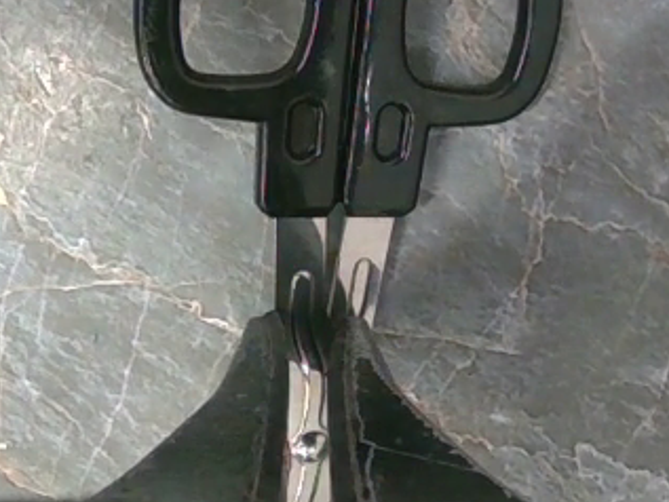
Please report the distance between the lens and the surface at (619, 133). It's roughly 144 millimetres from the lens.
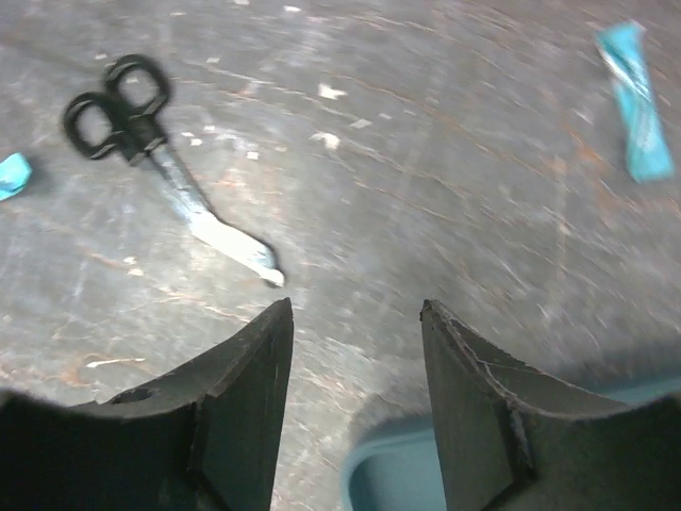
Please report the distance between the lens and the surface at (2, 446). It's roughly 34 millimetres from the lens.
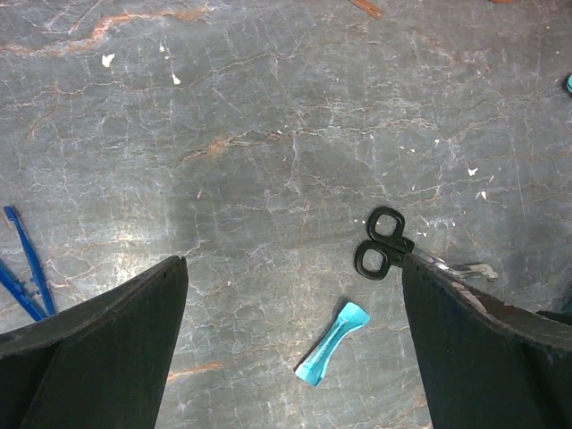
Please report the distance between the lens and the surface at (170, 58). It's roughly 286 millimetres from the lens.
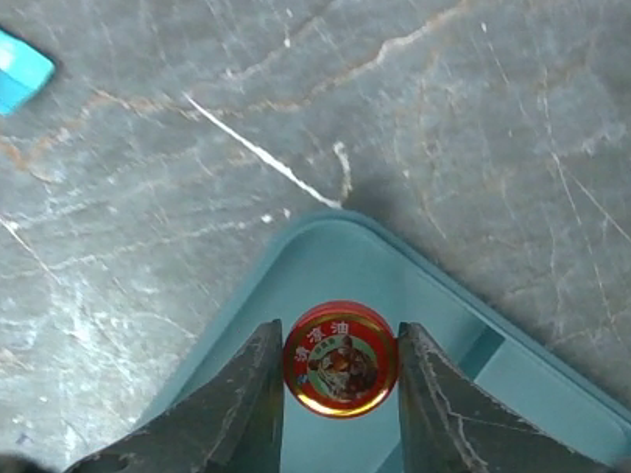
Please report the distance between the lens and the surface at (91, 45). It's roughly 236 millimetres from the lens.
